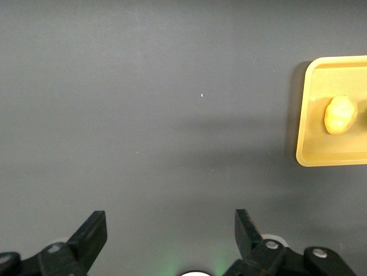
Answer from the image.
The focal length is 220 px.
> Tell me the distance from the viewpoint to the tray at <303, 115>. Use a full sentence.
The tray at <303, 115> lies at roughly 53.2 cm from the camera.
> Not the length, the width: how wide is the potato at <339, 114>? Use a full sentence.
A gripper closing on the potato at <339, 114> needs an opening of about 6.7 cm.
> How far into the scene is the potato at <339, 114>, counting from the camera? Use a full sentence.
In this image, the depth of the potato at <339, 114> is roughly 50.0 cm.
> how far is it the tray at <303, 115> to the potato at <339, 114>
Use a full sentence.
A straight line from the tray at <303, 115> to the potato at <339, 114> would be 7.3 cm long.
